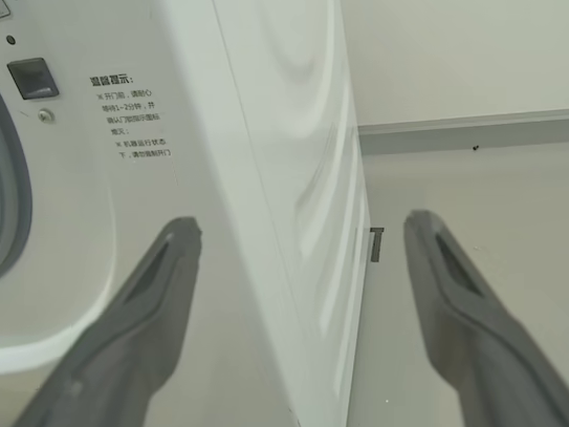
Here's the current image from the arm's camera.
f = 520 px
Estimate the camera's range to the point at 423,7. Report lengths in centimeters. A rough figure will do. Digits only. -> 72
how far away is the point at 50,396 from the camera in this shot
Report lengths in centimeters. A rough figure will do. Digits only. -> 7
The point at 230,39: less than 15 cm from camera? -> no
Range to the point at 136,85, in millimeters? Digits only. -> 239
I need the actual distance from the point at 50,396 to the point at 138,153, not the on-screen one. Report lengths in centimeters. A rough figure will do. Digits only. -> 21
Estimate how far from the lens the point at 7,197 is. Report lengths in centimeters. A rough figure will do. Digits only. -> 34
